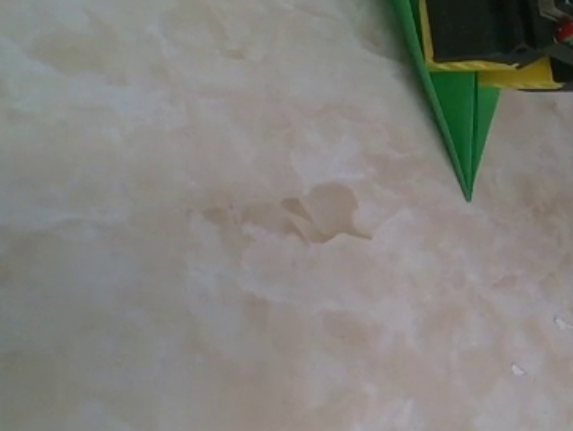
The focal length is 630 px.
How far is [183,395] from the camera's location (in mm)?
209

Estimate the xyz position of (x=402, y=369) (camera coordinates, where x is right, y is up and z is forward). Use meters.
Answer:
(0.050, -0.066, 0.262)

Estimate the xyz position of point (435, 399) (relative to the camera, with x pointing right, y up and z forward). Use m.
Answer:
(0.066, -0.081, 0.265)

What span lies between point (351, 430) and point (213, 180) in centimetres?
11.1

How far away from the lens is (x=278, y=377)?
0.755ft

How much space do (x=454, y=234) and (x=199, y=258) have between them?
14.0 centimetres

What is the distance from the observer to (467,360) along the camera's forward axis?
28.3 cm

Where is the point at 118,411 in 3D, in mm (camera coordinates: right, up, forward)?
(-53, -62, 197)

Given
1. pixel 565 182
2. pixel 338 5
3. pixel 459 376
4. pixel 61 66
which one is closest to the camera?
pixel 61 66

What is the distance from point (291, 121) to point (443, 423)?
148mm

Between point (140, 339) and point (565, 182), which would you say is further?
point (565, 182)

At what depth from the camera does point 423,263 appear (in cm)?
29.1

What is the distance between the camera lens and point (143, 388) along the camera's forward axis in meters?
0.204

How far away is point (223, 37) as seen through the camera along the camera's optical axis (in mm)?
276

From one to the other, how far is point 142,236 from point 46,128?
0.047m

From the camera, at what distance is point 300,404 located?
0.230 meters

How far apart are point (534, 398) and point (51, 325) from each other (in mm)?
229

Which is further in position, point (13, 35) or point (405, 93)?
point (405, 93)

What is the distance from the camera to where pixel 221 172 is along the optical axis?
0.824 feet

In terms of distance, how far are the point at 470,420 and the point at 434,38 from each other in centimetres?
17.9

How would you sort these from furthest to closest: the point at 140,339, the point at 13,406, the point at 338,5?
the point at 338,5 → the point at 140,339 → the point at 13,406

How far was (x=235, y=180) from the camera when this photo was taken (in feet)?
0.831

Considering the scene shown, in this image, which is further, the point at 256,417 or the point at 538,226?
the point at 538,226
